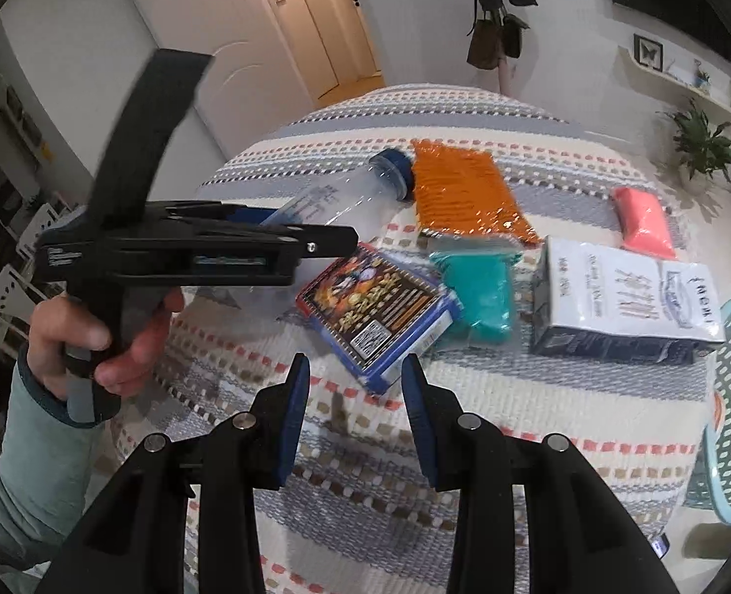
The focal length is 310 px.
Depth reading at point x=222, y=91 (cm)?
131.7

How far is point x=545, y=250 located from point x=156, y=368 (cm)?
30.1

From the camera, how far is point x=156, y=368 (cm)?
21.5

Give me the depth of point x=364, y=117. Give it in cm.
34.2

camera to point x=417, y=332 distance pls
Give it in cm.
13.4

Camera-wise, point x=545, y=250 or point x=214, y=75, which is closer?
point x=545, y=250

Depth to point x=313, y=251, please. Give it in cm.
14.6

